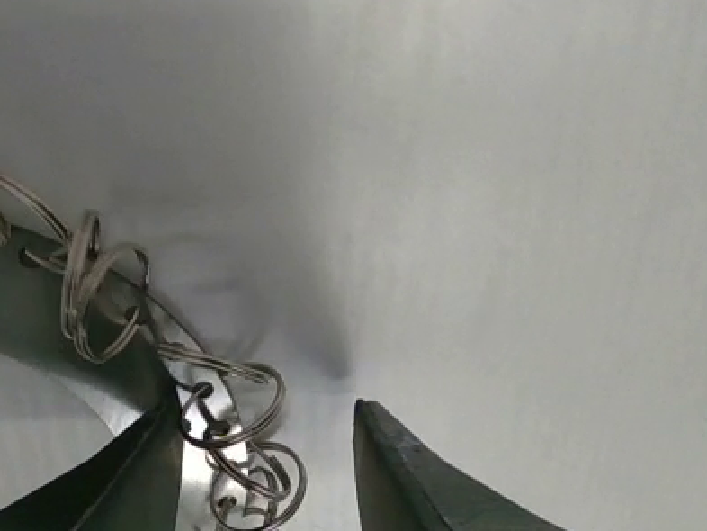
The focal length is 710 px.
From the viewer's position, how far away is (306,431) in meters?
0.16

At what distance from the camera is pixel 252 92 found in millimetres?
120

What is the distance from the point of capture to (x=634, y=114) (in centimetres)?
14.1

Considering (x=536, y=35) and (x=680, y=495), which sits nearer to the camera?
(x=536, y=35)

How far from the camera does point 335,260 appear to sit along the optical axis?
0.14 m

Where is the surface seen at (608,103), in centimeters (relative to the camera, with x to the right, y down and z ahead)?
(4.6, -2.9, 13.8)

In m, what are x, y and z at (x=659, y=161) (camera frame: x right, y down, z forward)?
(0.059, -0.020, 0.147)

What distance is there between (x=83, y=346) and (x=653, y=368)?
13.0cm

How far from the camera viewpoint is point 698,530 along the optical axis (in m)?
0.21

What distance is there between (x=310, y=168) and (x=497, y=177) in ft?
0.12

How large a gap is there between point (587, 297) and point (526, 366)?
0.02 meters

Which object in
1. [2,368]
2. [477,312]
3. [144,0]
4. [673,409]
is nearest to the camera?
[144,0]

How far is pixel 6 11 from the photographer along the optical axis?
0.10 metres

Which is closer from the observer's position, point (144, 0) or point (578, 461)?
point (144, 0)

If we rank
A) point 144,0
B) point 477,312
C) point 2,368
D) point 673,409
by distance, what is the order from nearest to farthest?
point 144,0
point 2,368
point 477,312
point 673,409

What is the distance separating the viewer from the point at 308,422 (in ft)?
0.51

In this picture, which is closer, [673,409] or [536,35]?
[536,35]

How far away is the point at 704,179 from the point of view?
0.15 metres

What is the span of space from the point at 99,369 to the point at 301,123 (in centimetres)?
6.2

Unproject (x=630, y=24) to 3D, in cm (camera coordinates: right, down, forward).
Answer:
(4.8, -4.1, 13.2)

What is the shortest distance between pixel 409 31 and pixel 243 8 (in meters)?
0.03

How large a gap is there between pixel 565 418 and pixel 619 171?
2.45 inches

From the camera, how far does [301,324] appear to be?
0.14 metres
